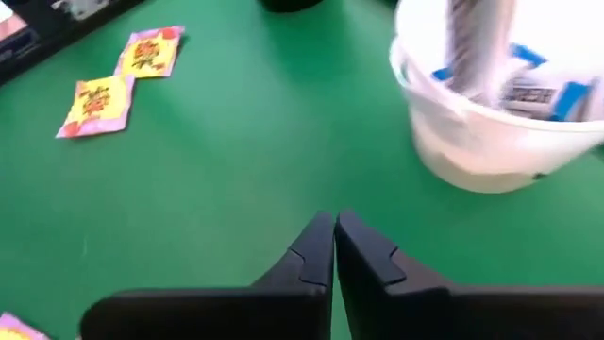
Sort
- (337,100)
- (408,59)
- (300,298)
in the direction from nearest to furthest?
(300,298), (408,59), (337,100)

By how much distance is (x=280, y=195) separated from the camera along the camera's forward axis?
0.268 m

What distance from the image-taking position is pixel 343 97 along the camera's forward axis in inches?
11.87

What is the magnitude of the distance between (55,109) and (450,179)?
1.532 feet

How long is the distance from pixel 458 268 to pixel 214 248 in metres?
0.190

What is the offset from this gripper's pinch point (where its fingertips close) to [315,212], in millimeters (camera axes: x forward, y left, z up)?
(146, 3, -16)

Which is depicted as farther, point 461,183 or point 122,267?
point 122,267

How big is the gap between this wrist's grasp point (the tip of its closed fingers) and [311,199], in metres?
0.152

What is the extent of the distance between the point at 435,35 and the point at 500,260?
0.544 feet

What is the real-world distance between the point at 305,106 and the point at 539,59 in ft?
0.626

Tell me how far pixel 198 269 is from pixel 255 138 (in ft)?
0.426

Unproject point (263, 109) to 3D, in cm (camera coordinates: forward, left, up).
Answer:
(31.6, 4.4, 6.3)

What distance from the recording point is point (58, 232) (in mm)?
300

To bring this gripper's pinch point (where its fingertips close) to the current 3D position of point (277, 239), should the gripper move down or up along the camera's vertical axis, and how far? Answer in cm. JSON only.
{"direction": "down", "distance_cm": 3.8}

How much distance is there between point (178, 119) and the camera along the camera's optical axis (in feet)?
1.097

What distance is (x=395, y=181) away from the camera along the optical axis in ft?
0.828

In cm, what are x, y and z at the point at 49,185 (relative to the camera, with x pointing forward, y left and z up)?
(33.1, 28.0, -1.6)

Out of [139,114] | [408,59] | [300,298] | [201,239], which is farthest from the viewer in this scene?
[139,114]

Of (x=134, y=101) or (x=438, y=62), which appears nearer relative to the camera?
(x=438, y=62)

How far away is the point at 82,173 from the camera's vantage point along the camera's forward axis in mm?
329

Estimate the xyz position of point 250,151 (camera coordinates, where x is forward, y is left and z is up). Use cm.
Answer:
(29.6, 5.4, 1.8)

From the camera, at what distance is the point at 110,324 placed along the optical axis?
0.115 feet

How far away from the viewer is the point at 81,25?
445mm

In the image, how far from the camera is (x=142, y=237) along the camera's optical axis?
27.8 centimetres

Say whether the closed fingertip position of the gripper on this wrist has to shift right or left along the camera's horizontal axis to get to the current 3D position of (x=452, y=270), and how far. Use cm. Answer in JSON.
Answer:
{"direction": "right", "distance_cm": 9.3}

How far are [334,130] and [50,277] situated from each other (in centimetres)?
29.5
